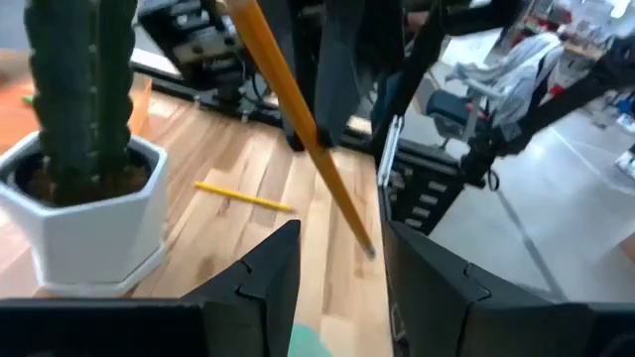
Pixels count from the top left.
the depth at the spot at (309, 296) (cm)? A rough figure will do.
Around 43cm
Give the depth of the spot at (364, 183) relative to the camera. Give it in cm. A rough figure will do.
Around 66cm
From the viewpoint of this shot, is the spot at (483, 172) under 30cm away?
No
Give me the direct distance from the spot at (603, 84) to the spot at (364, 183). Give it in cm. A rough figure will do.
Around 46cm
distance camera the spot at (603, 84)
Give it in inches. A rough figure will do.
Around 22in
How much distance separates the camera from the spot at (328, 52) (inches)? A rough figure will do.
Around 5in
